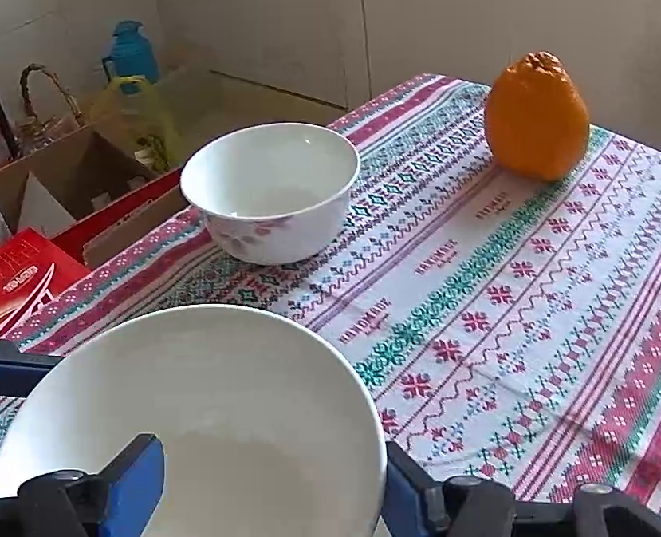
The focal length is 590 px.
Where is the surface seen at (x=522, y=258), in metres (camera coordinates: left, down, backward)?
(-0.122, -0.008, -0.365)

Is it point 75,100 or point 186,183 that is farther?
point 75,100

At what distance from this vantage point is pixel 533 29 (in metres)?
1.035

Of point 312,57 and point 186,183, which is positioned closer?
point 186,183

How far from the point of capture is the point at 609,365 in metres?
0.295

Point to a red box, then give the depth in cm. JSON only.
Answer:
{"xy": [13, 278], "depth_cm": 61.4}

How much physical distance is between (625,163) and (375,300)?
26.2cm

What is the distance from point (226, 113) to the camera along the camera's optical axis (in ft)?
5.874

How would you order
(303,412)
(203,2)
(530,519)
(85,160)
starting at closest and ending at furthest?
(530,519) → (303,412) → (85,160) → (203,2)

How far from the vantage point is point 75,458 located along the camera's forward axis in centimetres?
15.4

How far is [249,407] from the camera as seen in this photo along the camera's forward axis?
164 mm

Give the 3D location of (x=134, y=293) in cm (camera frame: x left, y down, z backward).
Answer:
(12.5, 1.5, -36.6)

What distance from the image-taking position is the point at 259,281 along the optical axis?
364 millimetres

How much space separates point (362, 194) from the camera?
1.396 ft

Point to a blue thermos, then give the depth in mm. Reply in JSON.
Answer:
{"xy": [129, 54], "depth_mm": 1560}

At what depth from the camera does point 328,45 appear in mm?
1430

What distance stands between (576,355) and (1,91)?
1679 millimetres

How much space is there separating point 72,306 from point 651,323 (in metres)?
0.362

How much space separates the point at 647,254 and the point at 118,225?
27.67 inches

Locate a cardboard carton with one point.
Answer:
[65, 182]
